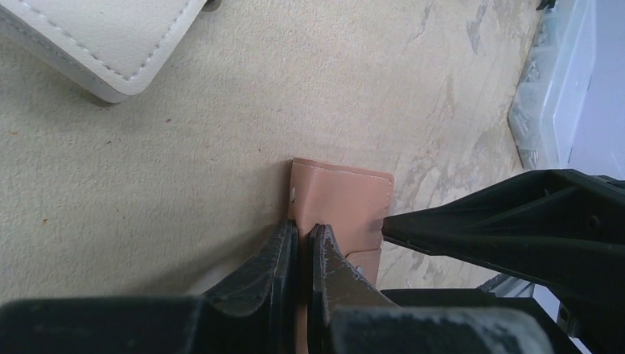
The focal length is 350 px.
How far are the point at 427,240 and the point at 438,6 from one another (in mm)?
177

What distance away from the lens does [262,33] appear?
0.141 metres

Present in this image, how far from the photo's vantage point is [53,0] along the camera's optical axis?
71mm

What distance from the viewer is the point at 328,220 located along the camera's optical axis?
14.8 centimetres

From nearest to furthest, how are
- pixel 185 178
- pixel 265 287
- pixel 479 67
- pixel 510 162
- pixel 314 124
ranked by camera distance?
1. pixel 265 287
2. pixel 185 178
3. pixel 314 124
4. pixel 479 67
5. pixel 510 162

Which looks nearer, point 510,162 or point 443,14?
point 443,14

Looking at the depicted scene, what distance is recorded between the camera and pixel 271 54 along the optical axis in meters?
0.145

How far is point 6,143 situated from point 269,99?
0.285 ft

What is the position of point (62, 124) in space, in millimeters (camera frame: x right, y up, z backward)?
(-71, 15, -100)

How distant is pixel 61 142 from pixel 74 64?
0.031m

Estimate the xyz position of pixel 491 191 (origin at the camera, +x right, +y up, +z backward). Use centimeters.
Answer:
(8.0, -0.6, -15.2)

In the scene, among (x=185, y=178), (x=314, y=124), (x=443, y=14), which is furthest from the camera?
(x=443, y=14)

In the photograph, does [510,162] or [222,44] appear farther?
[510,162]

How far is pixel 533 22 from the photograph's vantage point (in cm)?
39.2

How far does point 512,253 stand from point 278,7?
13.1cm

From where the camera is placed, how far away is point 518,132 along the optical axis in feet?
1.270

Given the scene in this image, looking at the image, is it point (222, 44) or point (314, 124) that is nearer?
point (222, 44)

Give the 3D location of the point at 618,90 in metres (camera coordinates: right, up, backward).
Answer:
(0.473, 0.133, -0.513)

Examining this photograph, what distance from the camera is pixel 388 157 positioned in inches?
8.68

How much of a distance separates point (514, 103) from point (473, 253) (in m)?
0.318

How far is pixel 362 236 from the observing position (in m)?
0.170

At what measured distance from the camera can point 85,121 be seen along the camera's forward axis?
0.340 feet

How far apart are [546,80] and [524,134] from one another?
62mm
